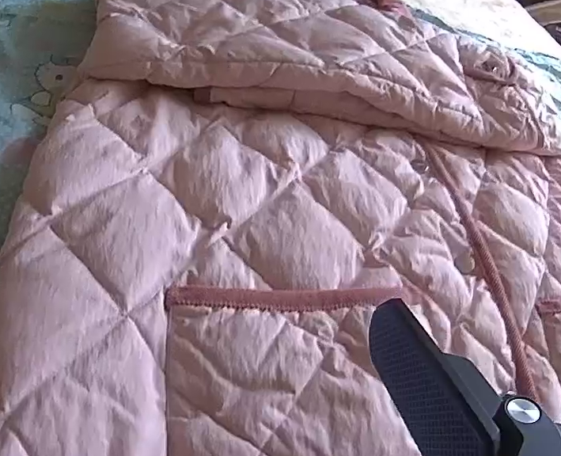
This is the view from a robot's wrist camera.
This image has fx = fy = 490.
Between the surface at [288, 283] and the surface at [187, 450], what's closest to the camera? The surface at [187, 450]
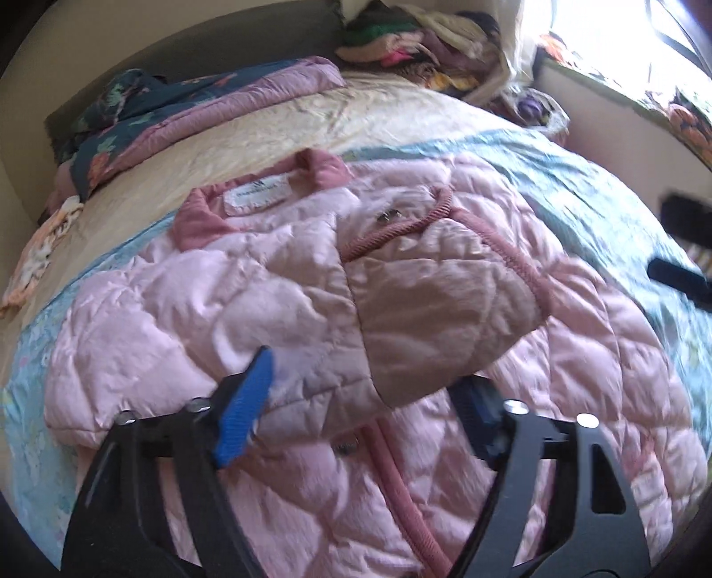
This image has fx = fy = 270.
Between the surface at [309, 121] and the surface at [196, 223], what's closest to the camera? The surface at [196, 223]
